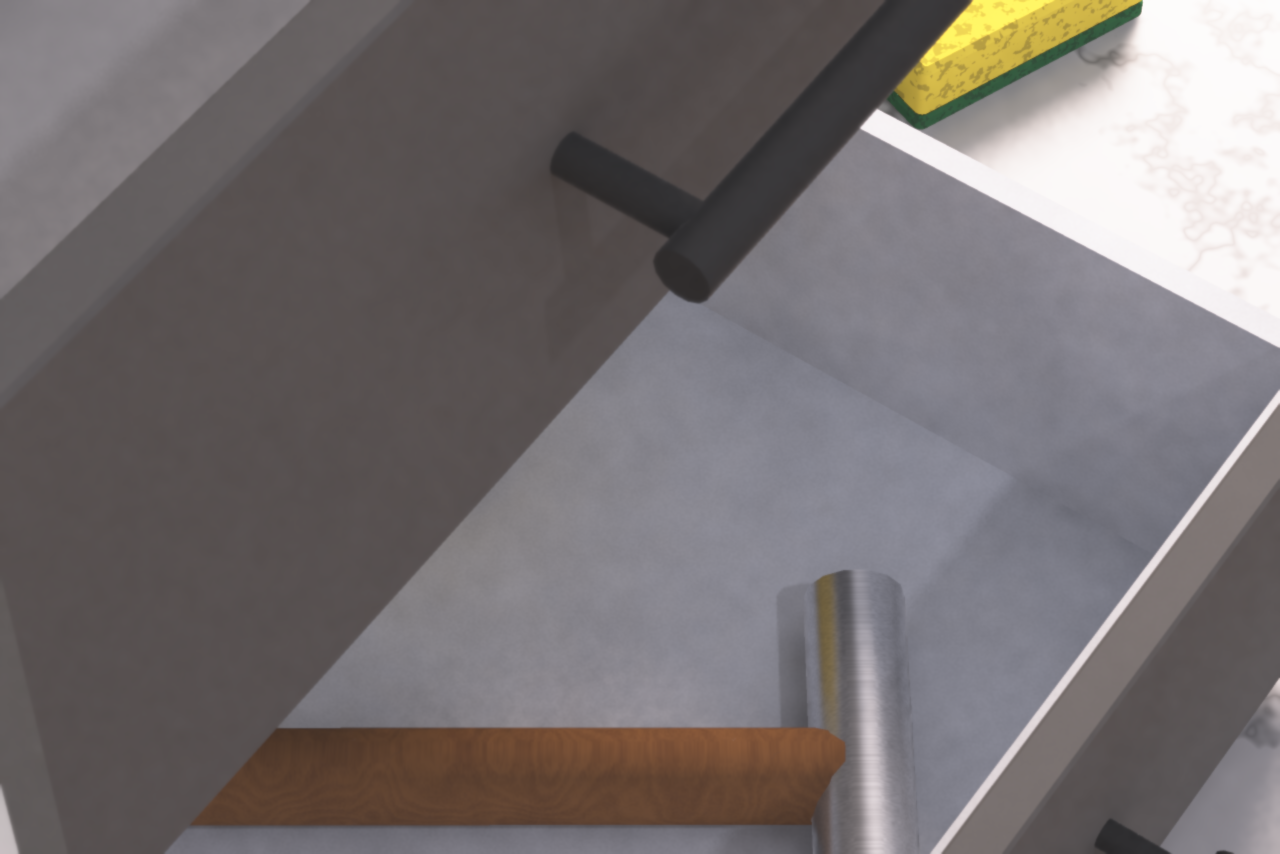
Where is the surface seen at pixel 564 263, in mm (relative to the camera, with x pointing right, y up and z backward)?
(-13, 27, -609)

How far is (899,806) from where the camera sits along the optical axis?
914 mm

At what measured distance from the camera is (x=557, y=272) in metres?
0.608

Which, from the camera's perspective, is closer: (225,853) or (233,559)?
(233,559)

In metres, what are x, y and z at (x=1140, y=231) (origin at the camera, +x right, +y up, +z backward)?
(0.149, 0.058, -1.079)

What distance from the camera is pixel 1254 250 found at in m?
1.075

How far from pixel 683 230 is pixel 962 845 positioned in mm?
251

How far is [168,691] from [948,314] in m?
0.446

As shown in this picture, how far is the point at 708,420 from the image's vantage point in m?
1.016

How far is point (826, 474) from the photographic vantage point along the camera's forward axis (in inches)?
39.57

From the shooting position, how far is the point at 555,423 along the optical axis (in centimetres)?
101.5

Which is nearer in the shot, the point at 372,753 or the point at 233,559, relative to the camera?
the point at 233,559

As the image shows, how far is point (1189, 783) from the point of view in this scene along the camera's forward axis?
0.929 m

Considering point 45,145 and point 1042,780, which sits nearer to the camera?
point 45,145

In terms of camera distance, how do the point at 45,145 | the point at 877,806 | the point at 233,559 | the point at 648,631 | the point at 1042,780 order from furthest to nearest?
1. the point at 648,631
2. the point at 877,806
3. the point at 1042,780
4. the point at 45,145
5. the point at 233,559

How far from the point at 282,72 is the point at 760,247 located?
503 millimetres

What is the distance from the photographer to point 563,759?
0.920 meters

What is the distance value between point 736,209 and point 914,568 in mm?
424

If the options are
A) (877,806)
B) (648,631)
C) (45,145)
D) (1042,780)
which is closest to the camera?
(45,145)

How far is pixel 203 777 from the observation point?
58.5 centimetres

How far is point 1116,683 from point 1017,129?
330 mm

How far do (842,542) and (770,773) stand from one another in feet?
0.307

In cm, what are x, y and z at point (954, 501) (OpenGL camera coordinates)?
(8.7, -2.1, -100.0)
